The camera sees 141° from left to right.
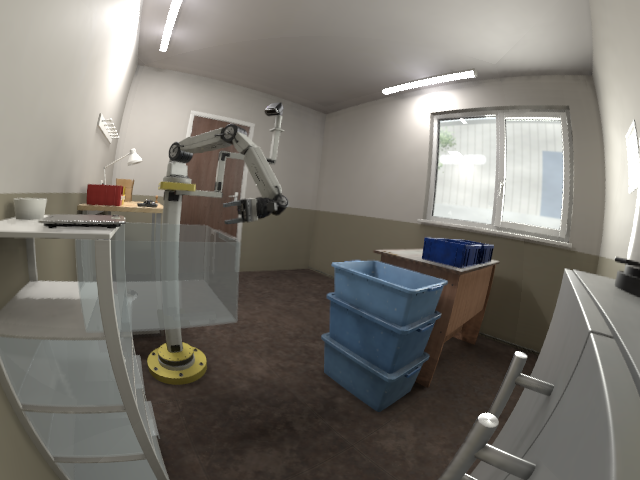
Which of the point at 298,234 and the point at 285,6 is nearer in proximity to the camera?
the point at 285,6

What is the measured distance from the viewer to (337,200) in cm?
368.5

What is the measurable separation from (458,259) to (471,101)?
190.1cm

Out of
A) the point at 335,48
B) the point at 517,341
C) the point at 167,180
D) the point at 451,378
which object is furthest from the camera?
the point at 335,48

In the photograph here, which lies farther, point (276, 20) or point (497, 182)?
point (497, 182)

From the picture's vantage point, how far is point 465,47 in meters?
1.541

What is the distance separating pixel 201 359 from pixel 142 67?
10.646 feet

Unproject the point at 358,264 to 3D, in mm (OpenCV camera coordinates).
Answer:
(223, 142, 1490)

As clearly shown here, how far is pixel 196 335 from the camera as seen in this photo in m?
1.623

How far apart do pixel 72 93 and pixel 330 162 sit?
11.365 ft

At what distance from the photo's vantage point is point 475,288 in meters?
1.547

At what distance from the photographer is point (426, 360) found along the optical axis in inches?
47.98

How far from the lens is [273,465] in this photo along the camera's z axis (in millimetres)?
722

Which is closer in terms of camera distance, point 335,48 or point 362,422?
point 362,422

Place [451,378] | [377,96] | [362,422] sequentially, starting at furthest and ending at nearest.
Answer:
[377,96], [451,378], [362,422]

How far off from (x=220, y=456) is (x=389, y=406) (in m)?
0.873

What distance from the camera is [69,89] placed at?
0.583 meters

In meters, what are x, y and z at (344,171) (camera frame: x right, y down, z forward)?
(0.347, -0.969, 3.576)

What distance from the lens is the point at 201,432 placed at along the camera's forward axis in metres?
0.810

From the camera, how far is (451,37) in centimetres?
147.4

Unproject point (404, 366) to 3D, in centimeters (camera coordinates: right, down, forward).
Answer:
(42.1, 63.0, 114.1)

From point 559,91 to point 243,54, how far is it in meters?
3.134

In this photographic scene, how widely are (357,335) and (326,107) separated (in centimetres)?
344.7
